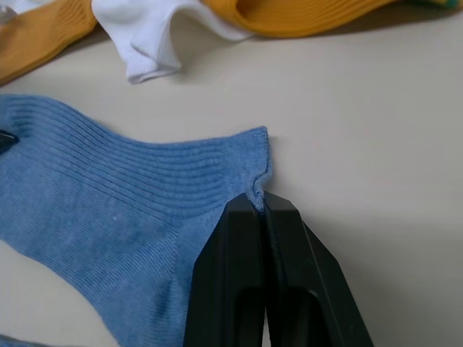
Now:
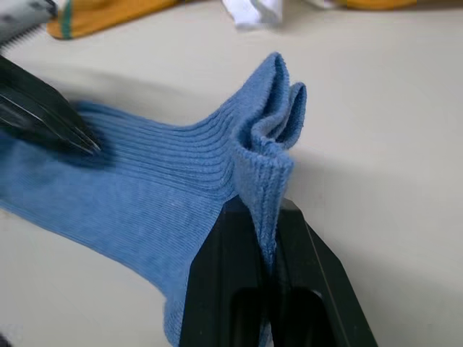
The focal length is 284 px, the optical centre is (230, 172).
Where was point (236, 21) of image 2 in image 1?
[129, 72]
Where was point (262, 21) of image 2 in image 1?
[159, 70]
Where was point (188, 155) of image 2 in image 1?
moved
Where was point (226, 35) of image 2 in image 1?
[117, 93]
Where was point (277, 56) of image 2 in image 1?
moved
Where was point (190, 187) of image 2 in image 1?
moved
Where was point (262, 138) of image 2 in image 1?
moved
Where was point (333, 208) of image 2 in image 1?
out of view
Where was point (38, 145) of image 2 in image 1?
out of view
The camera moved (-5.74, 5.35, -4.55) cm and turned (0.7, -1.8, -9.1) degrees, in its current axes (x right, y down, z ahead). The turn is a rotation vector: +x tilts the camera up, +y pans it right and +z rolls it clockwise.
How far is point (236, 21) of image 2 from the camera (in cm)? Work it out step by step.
Match in image 1: (129, 72)
Lens distortion: small
Corrected for the turn = (129, 72) rotated by (-0.7, 1.8, 9.1) degrees = (156, 63)
Shift in x = 156 - 236 = -80 px
Pixels from centre = 156 - 230 = -74 px
Depth = (focal length * move right - pixels from centre * move ahead) / shift = (284 * (-5.74) - (-74) * (-4.55)) / (-80) = (-1630.16 - 336.7) / (-80) = -1966.86 / (-80) = 24.6 cm
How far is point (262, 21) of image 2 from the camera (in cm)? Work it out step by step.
Match in image 1: (159, 70)
Lens distortion: small
Corrected for the turn = (159, 70) rotated by (-0.7, 1.8, 9.1) degrees = (185, 65)
Shift in x = 185 - 262 = -77 px
Pixels from centre = 185 - 230 = -45 px
Depth = (focal length * move right - pixels from centre * move ahead) / shift = (284 * (-5.74) - (-45) * (-4.55)) / (-77) = (-1630.16 - 204.75) / (-77) = -1834.91 / (-77) = 23.8 cm
